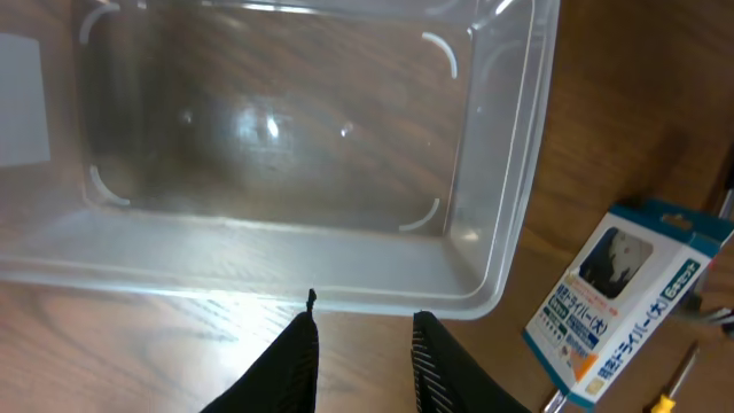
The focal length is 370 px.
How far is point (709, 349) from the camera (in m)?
0.319
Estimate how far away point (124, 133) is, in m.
0.283
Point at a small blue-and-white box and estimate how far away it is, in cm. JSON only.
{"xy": [624, 297], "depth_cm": 23.7}
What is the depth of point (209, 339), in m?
0.323
